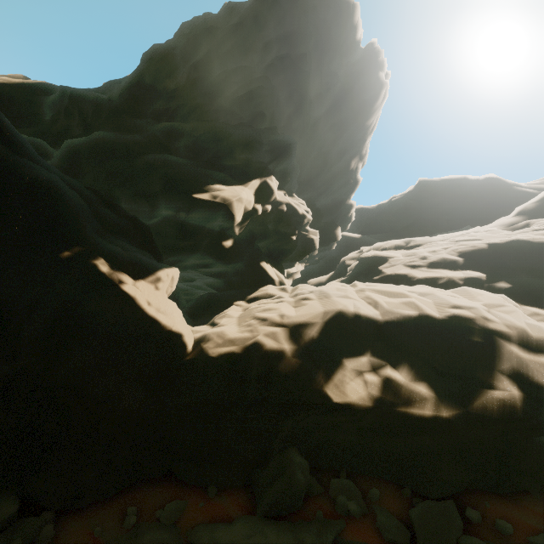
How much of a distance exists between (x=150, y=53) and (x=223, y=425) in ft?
75.6

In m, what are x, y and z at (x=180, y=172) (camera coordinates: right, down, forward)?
(-3.47, -3.76, 10.32)

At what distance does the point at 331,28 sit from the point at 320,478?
28.1 m

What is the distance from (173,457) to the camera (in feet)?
26.0

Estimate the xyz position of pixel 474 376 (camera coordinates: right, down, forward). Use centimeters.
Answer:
(560, 288, 752)

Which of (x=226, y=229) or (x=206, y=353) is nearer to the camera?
(x=206, y=353)

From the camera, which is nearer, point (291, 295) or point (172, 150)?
point (291, 295)

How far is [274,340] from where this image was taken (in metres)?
8.02

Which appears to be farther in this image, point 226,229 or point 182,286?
point 182,286

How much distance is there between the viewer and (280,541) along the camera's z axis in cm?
588

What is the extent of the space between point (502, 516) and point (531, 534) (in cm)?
49

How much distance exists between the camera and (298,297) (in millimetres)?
10586

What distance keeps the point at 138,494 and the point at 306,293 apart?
26.0 feet

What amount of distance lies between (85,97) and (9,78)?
13972 millimetres

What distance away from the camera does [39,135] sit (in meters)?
19.1

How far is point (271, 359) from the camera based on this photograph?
763 cm

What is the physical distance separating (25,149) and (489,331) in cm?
1506

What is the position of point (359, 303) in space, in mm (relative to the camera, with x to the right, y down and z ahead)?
(3081, 1127, 9617)

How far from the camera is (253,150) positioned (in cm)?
1409

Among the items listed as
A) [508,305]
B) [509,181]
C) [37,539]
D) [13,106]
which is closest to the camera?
[37,539]

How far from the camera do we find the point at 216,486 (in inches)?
296

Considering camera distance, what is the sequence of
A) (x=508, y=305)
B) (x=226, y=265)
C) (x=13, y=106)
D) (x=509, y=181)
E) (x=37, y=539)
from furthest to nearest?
1. (x=509, y=181)
2. (x=13, y=106)
3. (x=226, y=265)
4. (x=508, y=305)
5. (x=37, y=539)

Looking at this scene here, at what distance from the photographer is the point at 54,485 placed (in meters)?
6.83
